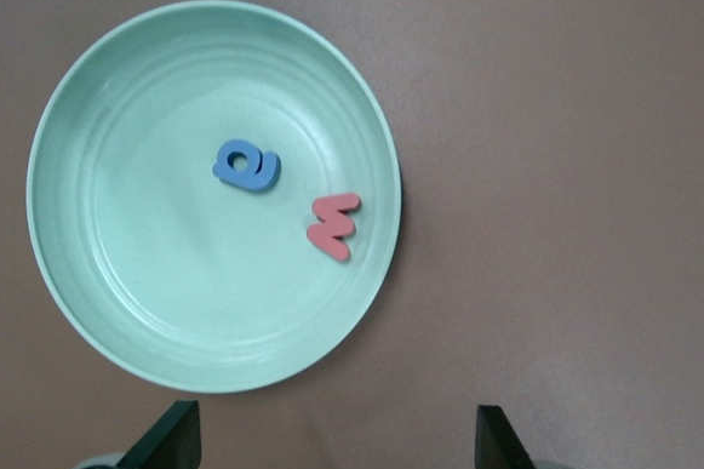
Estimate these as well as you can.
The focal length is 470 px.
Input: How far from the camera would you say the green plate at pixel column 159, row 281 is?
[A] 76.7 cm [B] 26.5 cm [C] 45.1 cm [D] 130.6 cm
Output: [B]
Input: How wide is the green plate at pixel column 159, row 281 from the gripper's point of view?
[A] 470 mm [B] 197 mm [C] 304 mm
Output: [B]
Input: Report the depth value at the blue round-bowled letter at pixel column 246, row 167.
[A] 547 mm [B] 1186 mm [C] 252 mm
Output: [C]
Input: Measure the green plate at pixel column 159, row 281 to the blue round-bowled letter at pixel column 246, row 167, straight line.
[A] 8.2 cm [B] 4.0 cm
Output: [A]
